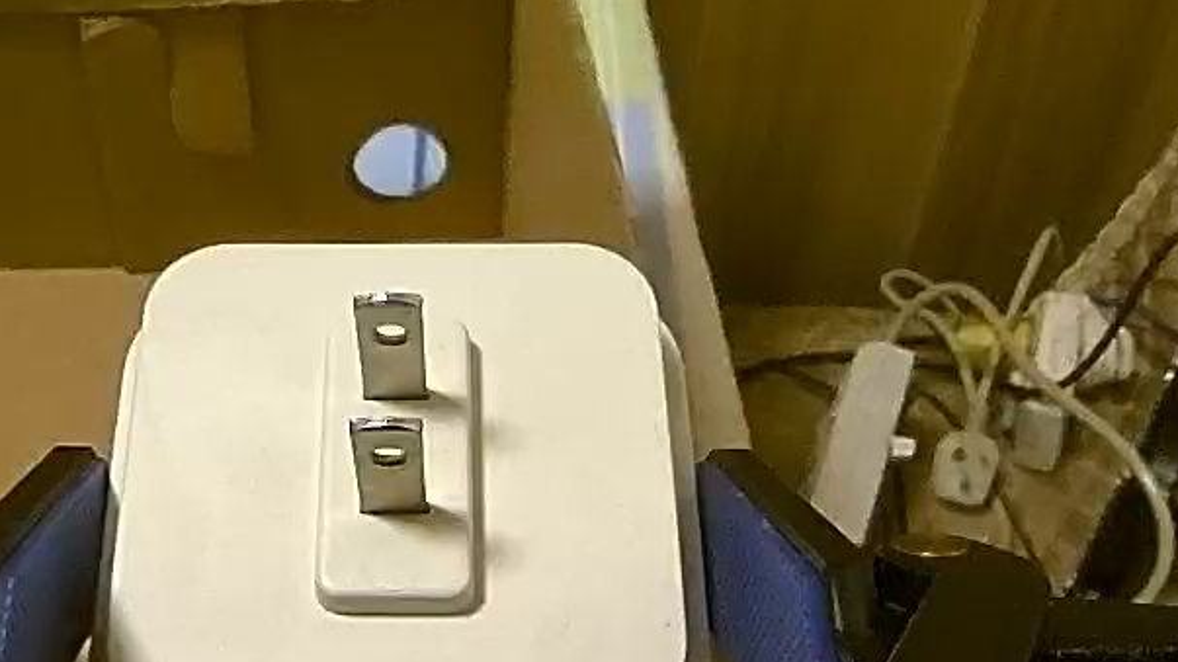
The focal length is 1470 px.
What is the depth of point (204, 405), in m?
0.128
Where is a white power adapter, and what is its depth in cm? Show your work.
Position in the image: (399, 579)
Edge pixels: (108, 539), (696, 539)
Apparent span = 696 - 108 = 588 px
True span ≈ 4.9 cm
Depth = focal length × true span / apparent span = 1470 × 4.9 / 588 = 12.3 cm
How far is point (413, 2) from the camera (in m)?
0.346
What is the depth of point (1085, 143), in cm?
85.6
